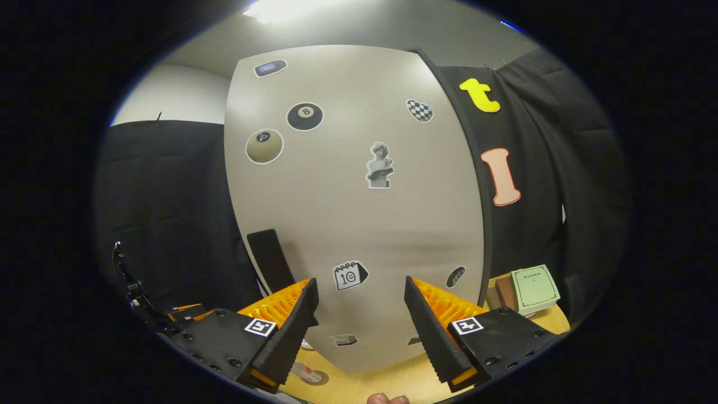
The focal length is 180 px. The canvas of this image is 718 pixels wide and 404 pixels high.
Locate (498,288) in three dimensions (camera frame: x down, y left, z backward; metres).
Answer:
(0.407, -0.610, -0.534)

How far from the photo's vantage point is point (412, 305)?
0.121 m

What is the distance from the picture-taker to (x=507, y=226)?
2.215ft

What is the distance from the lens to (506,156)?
654 mm

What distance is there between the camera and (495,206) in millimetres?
692

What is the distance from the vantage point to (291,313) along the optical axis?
86mm

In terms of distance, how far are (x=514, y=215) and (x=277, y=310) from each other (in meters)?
1.013

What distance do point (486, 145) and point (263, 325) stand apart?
100.7 cm

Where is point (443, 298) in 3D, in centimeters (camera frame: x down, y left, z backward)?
(7.4, -6.0, -10.3)

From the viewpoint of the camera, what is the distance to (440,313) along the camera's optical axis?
0.085 metres

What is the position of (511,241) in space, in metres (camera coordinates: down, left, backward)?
(0.206, -0.787, -0.669)

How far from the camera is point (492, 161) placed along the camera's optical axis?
2.230 feet

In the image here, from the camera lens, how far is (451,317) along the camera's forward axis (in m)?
0.078

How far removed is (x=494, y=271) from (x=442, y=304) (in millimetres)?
955

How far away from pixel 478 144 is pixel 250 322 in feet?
3.240

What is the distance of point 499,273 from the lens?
2.275 ft
